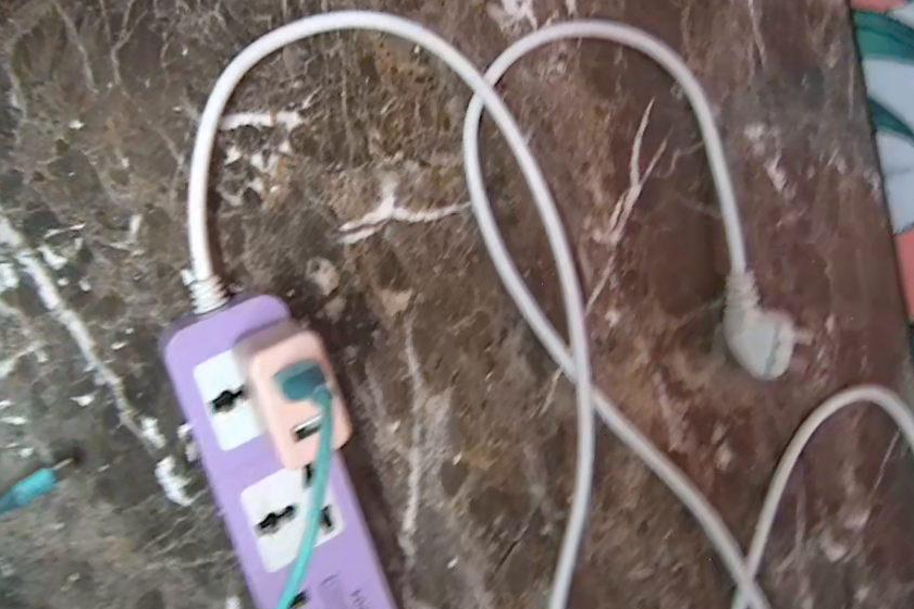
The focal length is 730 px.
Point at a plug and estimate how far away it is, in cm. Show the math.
Location: (282, 355)
Edges: (269, 327), (316, 452)
Size in pixels = √((316 − 269)² + (452 − 327)²) = 134 px
Actual size ≈ 4.8 cm
Depth = focal length × actual size / size in pixels = 730 × 4.8 / 134 = 26.1 cm
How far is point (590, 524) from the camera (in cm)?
38.1
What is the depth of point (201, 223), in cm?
29.7
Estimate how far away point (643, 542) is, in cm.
39.6
